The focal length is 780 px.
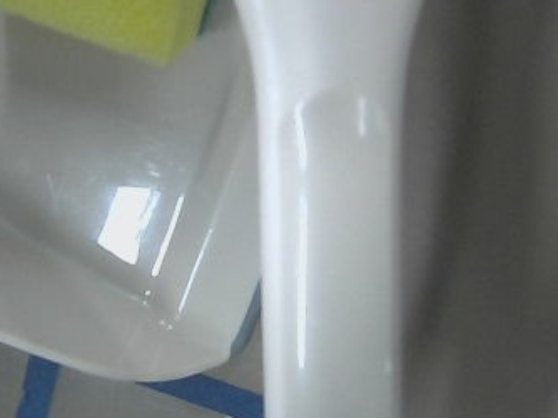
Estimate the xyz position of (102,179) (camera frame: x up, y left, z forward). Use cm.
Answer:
(0.8, 4.9, 21.5)

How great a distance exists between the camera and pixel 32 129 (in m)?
0.216

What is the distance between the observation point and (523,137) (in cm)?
19.9

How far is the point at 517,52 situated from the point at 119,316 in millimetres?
125

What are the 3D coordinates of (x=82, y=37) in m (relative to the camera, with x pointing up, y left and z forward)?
(0.041, 0.048, 0.193)

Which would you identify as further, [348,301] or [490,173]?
[490,173]

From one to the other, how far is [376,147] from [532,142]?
0.303 ft

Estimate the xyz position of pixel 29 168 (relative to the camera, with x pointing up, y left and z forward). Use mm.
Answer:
(11, 70, 218)

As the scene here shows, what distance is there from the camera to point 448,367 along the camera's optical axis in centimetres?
21.2

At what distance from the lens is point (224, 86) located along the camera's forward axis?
0.672 ft

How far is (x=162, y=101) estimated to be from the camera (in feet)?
0.685

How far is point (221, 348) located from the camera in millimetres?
219

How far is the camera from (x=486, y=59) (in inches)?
7.75

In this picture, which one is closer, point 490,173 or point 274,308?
point 274,308

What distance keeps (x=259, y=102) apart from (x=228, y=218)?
0.088 m

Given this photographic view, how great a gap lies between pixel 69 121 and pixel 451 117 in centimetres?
10.2

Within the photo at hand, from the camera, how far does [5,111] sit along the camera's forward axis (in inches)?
8.53

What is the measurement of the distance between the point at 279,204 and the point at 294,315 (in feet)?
0.057

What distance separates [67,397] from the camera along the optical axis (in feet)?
0.763

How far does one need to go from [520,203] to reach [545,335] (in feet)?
0.120

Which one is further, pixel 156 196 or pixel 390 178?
pixel 156 196
